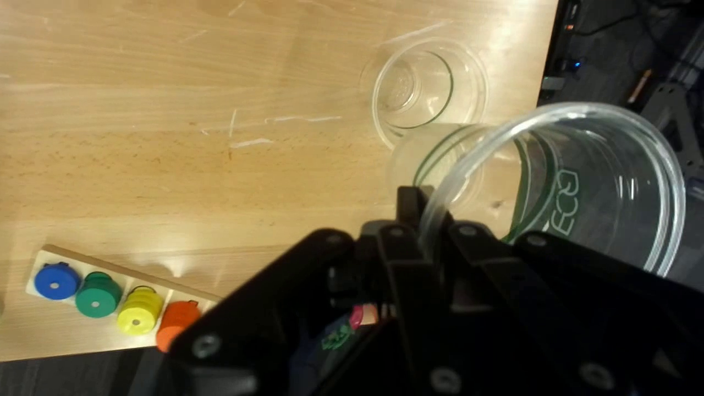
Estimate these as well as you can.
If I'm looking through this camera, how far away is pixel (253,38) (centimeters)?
37.1 centimeters
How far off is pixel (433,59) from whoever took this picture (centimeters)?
41.0 centimeters
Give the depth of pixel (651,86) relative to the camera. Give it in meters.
1.438 meters
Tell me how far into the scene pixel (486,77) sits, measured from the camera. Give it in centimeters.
42.7 centimeters
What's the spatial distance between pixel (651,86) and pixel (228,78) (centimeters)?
160.8 centimeters
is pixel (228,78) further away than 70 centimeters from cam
no
